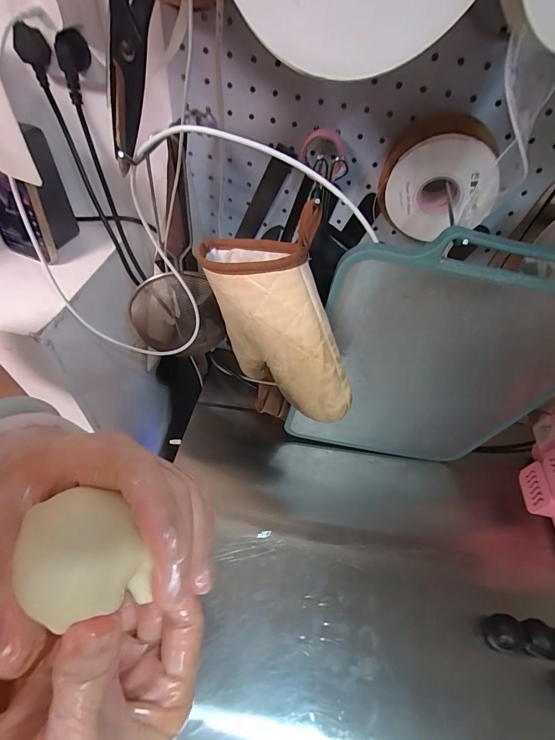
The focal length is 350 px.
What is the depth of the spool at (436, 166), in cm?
36.3
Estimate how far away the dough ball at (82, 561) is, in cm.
13.3
